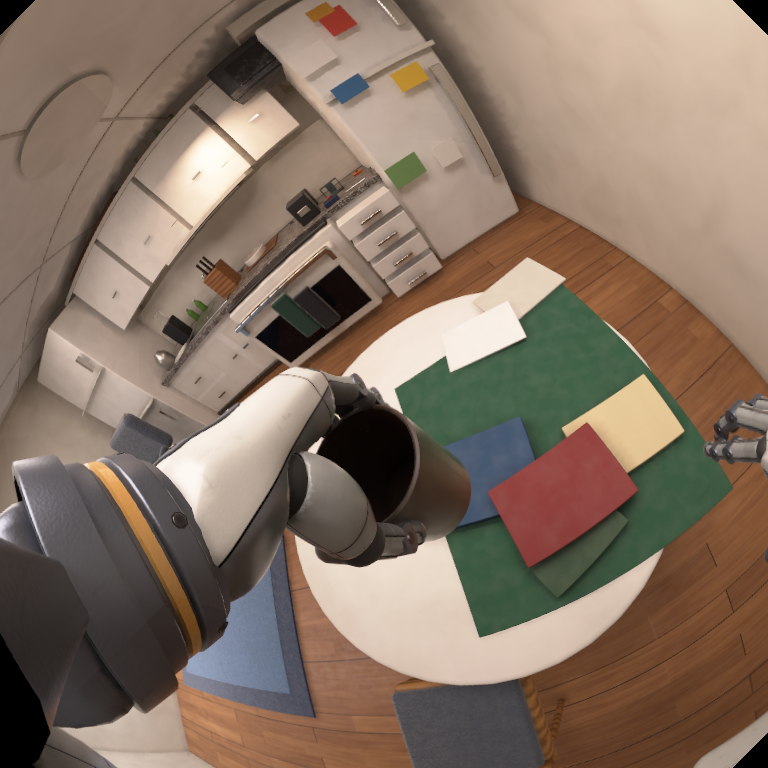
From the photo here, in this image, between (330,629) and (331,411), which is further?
(330,629)

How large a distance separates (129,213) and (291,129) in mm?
1675

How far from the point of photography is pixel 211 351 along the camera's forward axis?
9.710 feet

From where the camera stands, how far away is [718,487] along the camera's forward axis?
363 millimetres

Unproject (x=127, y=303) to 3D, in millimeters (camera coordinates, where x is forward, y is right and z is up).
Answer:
(2497, -2769, 869)

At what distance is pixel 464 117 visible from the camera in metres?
1.571

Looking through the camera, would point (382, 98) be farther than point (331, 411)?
Yes

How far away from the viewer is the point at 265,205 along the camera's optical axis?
8.689 ft

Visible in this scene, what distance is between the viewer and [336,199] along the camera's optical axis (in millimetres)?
2226

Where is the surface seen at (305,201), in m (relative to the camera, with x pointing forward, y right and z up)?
(2.216, -0.646, 1.502)

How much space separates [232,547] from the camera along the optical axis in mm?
61

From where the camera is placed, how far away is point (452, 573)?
0.652 metres

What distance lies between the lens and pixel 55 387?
2.241 m

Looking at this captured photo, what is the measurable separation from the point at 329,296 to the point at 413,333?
1472 millimetres

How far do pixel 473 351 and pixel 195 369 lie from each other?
3192mm

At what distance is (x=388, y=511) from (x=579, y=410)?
632 millimetres

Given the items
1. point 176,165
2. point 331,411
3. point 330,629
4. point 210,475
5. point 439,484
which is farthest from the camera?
point 176,165

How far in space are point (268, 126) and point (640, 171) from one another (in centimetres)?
262.5

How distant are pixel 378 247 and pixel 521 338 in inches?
66.76

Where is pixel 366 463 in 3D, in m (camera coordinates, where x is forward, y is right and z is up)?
(0.244, -0.014, -0.063)

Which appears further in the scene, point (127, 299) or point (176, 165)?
point (127, 299)

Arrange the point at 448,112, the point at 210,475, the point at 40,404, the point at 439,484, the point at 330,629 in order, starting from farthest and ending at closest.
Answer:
the point at 40,404 > the point at 448,112 > the point at 330,629 > the point at 439,484 > the point at 210,475

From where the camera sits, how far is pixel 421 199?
2111 mm
